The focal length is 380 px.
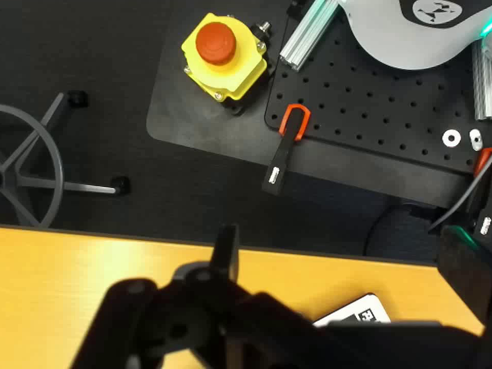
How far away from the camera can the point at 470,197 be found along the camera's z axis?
0.418 metres

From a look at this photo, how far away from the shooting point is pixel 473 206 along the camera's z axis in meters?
0.414

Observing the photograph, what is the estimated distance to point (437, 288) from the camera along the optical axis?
15.66 inches

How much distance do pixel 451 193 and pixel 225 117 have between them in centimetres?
28.2

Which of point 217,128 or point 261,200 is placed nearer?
point 217,128

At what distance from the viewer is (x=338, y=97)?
0.429m

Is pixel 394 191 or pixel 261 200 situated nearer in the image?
pixel 394 191

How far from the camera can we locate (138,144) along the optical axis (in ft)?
5.041

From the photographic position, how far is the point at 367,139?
426mm

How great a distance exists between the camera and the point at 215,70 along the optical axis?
15.00 inches

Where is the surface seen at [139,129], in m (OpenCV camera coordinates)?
(-0.423, -0.218, 1.536)

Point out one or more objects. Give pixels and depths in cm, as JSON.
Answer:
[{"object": "yellow box", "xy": [239, 61], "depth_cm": 38.0}, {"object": "red button", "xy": [216, 44], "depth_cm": 35.5}]

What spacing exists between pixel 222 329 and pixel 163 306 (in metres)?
0.021

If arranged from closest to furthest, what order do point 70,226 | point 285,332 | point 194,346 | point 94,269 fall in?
point 285,332 < point 194,346 < point 94,269 < point 70,226

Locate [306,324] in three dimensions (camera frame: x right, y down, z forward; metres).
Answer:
(0.014, 0.033, 0.087)

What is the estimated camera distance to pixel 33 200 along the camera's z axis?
160.2 centimetres

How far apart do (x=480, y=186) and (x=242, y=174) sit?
1.086m

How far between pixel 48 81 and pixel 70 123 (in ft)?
0.666
